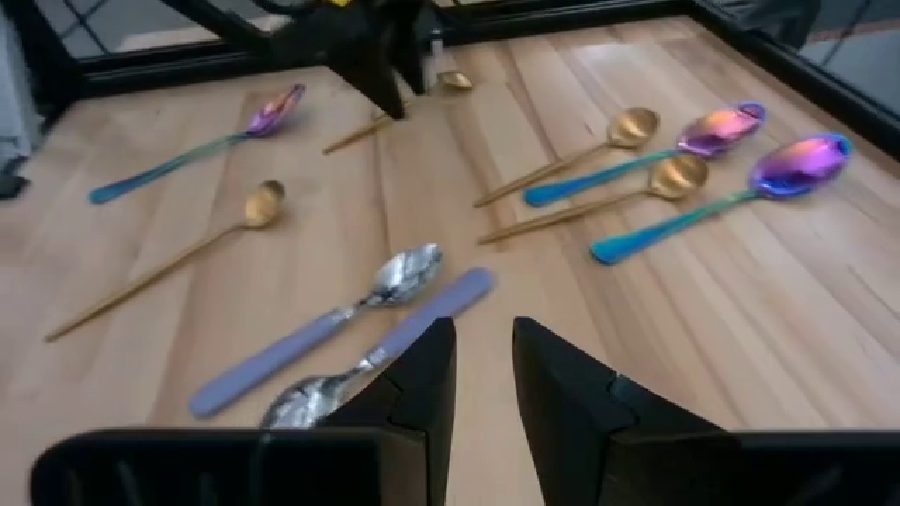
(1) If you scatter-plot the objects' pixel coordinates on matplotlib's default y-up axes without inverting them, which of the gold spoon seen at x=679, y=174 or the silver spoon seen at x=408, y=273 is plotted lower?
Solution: the gold spoon
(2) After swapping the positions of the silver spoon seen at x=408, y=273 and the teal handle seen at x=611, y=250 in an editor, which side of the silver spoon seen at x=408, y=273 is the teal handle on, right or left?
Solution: left
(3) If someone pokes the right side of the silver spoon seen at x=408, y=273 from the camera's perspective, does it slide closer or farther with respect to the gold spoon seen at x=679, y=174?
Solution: farther
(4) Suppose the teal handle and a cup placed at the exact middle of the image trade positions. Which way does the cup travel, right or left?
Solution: right
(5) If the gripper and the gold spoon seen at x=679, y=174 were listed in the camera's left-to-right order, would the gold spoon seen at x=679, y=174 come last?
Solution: yes
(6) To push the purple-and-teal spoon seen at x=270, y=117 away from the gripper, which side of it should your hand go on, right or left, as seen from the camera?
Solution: right
